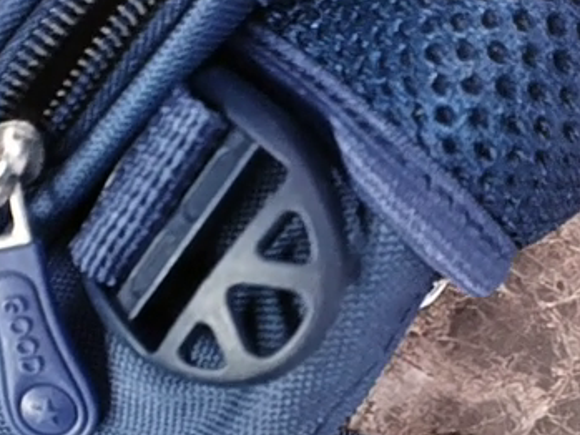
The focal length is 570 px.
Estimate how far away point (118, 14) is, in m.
0.07
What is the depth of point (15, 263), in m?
0.07
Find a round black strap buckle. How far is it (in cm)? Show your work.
Pixel: (176, 306)
Edge pixels: (177, 372), (299, 128)
Apparent size = √((299 − 177)² + (372 − 128)²) = 273 px
Physical size ≈ 3.3 cm
Distance = focal length × physical size / apparent size = 570 × 3.3 / 273 = 6.9 cm
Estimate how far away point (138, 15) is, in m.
0.07
